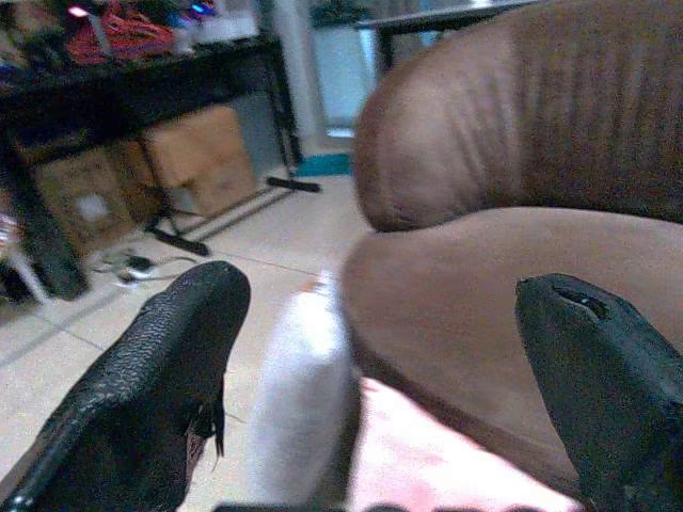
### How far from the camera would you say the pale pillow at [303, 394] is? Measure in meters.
0.652 meters.

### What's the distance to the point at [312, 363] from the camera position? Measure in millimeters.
624 millimeters.

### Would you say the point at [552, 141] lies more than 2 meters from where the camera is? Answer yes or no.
No.

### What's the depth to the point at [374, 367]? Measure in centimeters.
63.1 centimeters.

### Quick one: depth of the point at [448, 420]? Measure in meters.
0.535 meters.

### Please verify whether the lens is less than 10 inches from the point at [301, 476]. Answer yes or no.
No.

